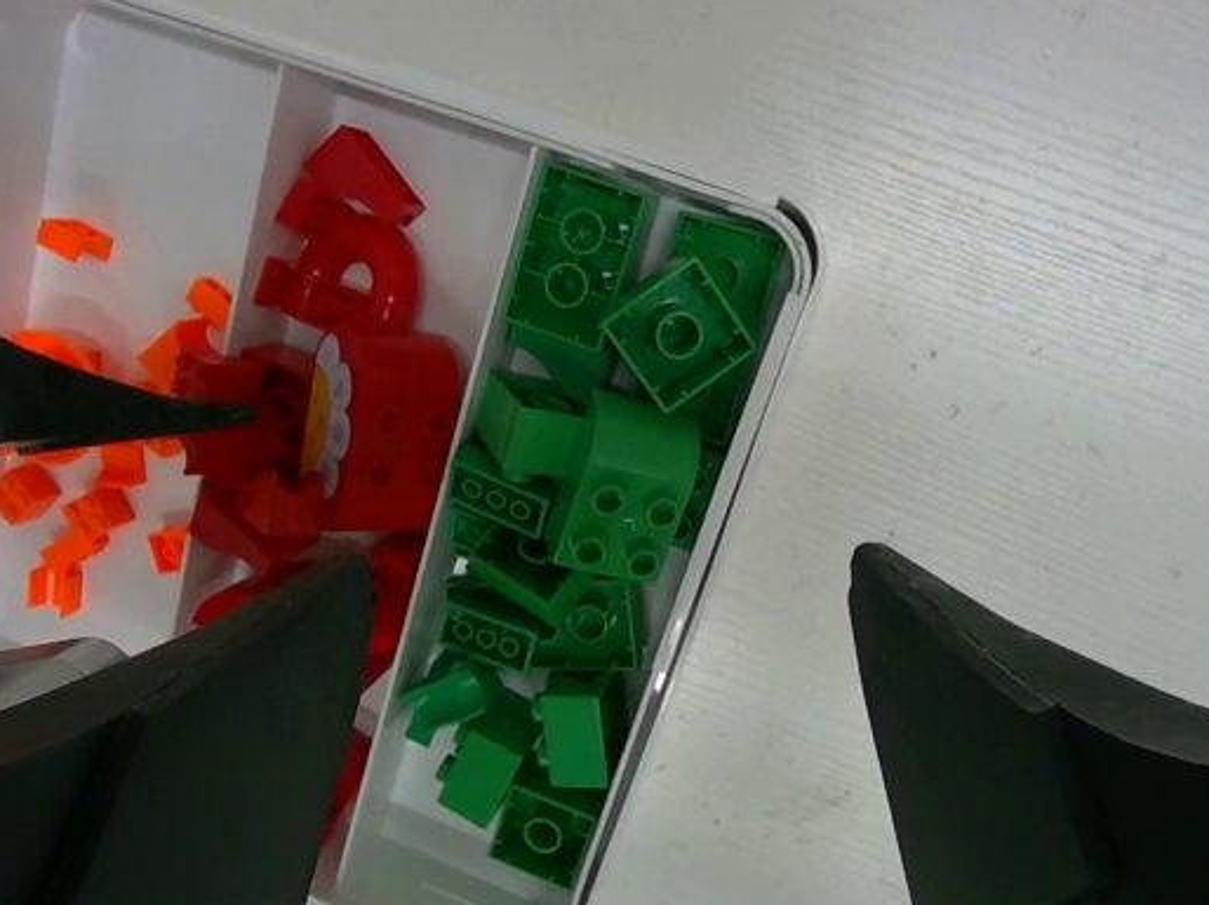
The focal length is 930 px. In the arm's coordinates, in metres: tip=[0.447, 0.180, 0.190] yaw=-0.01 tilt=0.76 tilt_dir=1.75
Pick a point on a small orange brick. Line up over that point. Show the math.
Small orange brick: pixel (22, 490)
Where the gripper would land: (696, 463)
Offset right in the image ≈ -0.253 m
Offset up in the image ≈ -0.018 m
Image right, in the arm's axes = (cos(yaw), sin(yaw)) = (cos(-0.01), sin(-0.01)) = (1.000, -0.010)
Image up, in the arm's axes = (-sin(yaw), cos(yaw)) = (0.010, 1.000)
Move = offset right × image right + offset up × image up = -0.253 × (1.000, -0.010) + (-0.018) × (0.010, 1.000) = (-0.253, -0.015) m
Goal = tip + move = (0.447, 0.180) + (-0.253, -0.015) = (0.194, 0.165) m
Distance to move = √((-0.253)² + (-0.015)²) = 0.253 m
Already lined up (within 0.02 m)? 0.253 ≥ 0.02, so no
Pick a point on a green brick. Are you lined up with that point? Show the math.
Green brick: pixel (676, 330)
Where the gripper would land: (696, 463)
Offset right in the image ≈ -0.006 m
Offset up in the image ≈ 0.037 m
Image right, in the arm's axes = (cos(yaw), sin(yaw)) = (cos(-0.01), sin(-0.01)) = (1.000, -0.010)
Image up, in the arm's axes = (-sin(yaw), cos(yaw)) = (0.010, 1.000)
Move = offset right × image right + offset up × image up = -0.006 × (1.000, -0.010) + 0.037 × (0.010, 1.000) = (-0.006, 0.037) m
Goal = tip + move = (0.447, 0.180) + (-0.006, 0.037) = (0.441, 0.217) m
Distance to move = √((-0.006)² + 0.037²) = 0.037 m
Lined up (within 0.02 m)? 0.037 ≥ 0.02, so no
